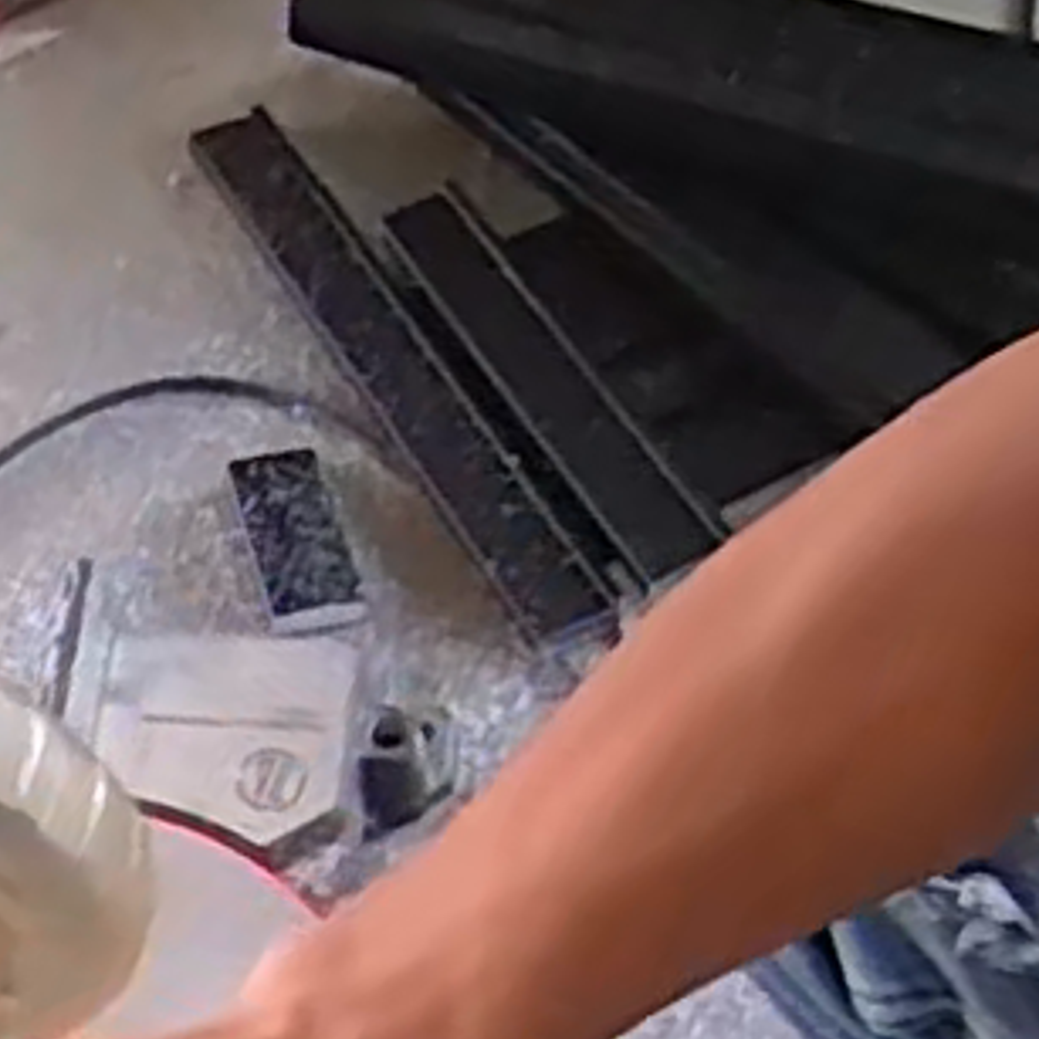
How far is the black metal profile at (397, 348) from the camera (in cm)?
99.9
